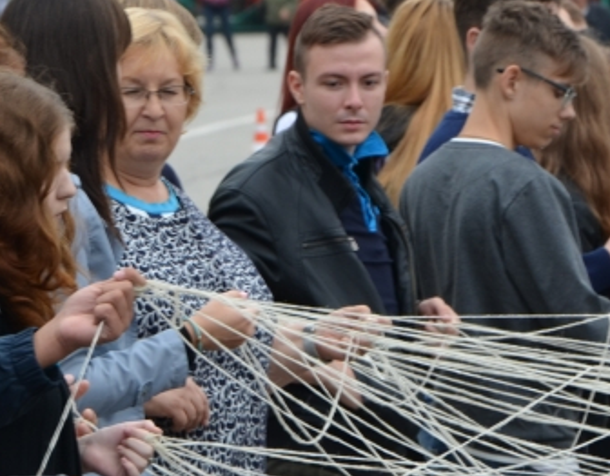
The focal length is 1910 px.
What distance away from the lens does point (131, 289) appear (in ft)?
10.5

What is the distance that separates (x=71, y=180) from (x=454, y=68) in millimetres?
1928

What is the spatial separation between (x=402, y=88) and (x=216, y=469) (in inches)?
66.5

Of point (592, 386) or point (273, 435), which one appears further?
point (273, 435)

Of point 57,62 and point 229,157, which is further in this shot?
point 229,157

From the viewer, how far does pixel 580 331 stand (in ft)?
14.1

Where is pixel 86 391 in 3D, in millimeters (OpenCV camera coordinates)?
(-394, 276, 3451)

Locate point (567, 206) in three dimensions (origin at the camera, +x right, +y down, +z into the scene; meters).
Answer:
(0.59, -0.07, 4.35)

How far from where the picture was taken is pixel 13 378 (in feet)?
10.3

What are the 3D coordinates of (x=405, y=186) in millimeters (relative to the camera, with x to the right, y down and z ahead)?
(238, -122, 4524)

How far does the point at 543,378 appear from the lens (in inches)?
145

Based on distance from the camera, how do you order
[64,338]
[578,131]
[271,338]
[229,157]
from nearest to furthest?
[64,338] → [271,338] → [578,131] → [229,157]

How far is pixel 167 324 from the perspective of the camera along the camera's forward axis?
3757 mm

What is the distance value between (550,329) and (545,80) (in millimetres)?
581

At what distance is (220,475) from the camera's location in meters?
3.91

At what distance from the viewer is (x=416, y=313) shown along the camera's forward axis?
4.40 meters

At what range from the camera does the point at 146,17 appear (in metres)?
4.39

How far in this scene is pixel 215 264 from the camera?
13.0ft

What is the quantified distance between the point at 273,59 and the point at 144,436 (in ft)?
66.0

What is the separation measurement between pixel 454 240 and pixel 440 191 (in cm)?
13

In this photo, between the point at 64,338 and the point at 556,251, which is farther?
the point at 556,251

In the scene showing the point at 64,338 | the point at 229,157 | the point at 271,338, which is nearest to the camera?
the point at 64,338

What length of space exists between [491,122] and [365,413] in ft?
2.42
